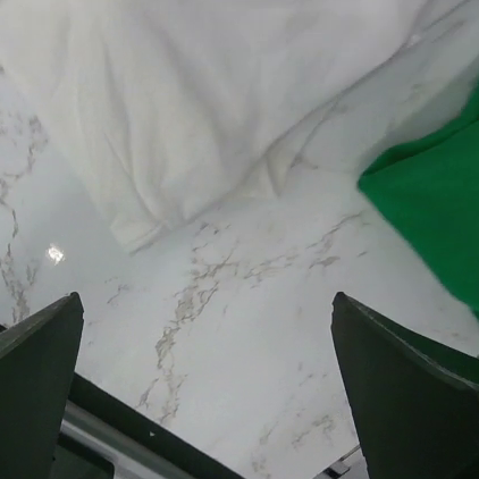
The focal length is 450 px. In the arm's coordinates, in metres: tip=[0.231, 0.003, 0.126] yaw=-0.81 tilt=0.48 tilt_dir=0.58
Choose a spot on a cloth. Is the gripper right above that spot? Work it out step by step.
Cloth: at (169, 83)
Going straight down, the gripper lands at: (187, 207)
Error right in the image ~ -0.007 m
Error up in the image ~ 0.068 m
Image right, in the arm's axes = (cos(yaw), sin(yaw)) = (cos(-0.81), sin(-0.81)) = (0.689, -0.724)
Image up, in the arm's axes = (-sin(yaw), cos(yaw)) = (0.724, 0.689)
Move = error right * image right + error up * image up = -0.007 * (0.689, -0.724) + 0.068 * (0.724, 0.689) = (0.044, 0.052) m
Target = tip + move = (0.231, 0.003) + (0.044, 0.052) = (0.275, 0.055) m
Distance to move = sqrt(0.044**2 + 0.052**2) = 0.068 m
Lined up (within 0.02 m)? 0.068 >= 0.02, so no
